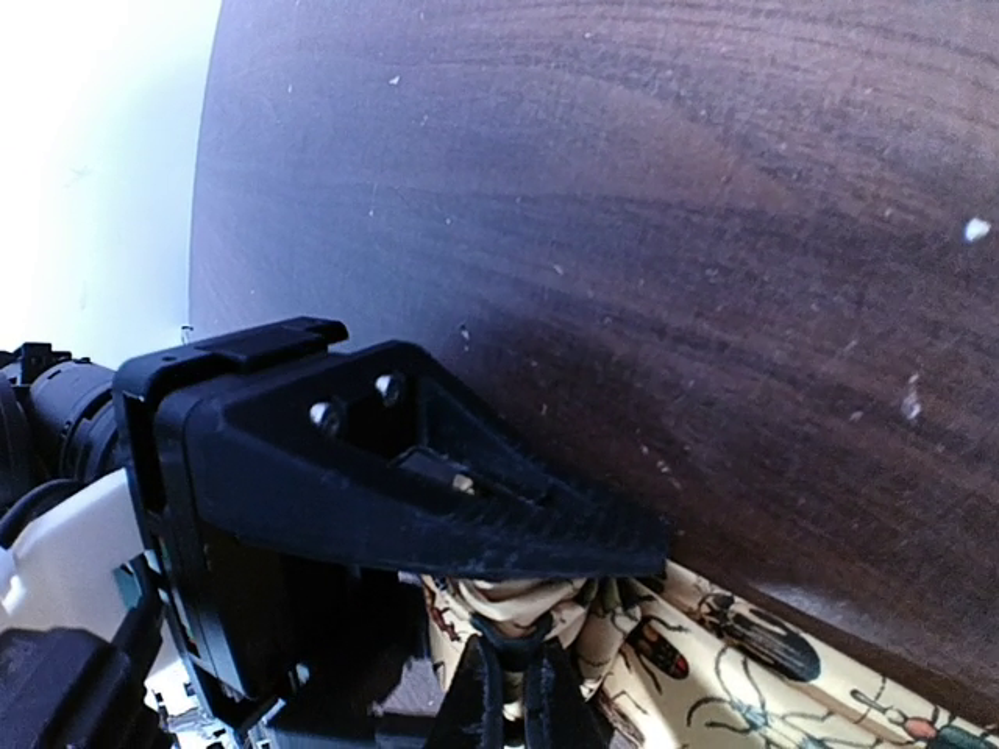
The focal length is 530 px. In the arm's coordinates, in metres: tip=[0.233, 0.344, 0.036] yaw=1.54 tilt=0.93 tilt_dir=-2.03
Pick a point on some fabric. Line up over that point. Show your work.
Fabric: at (684, 663)
Where the gripper would land: (516, 654)
Offset right in the image: about 0.025 m
Offset up in the image: about 0.000 m
Image right, in the arm's axes = (cos(yaw), sin(yaw)) = (cos(1.54), sin(1.54)) = (0.031, 1.000)
Image up, in the arm's axes = (-sin(yaw), cos(yaw)) = (-1.000, 0.031)
Move = offset right * image right + offset up * image up = 0.025 * (0.031, 1.000) + 0.000 * (-1.000, 0.031) = (0.001, 0.025) m
Goal = tip + move = (0.233, 0.344) + (0.001, 0.025) = (0.234, 0.369) m
Length of the move = sqrt(0.001^2 + 0.025^2) = 0.025 m
Lined up to begin with (within 0.02 m)? 0.025 >= 0.02, so no
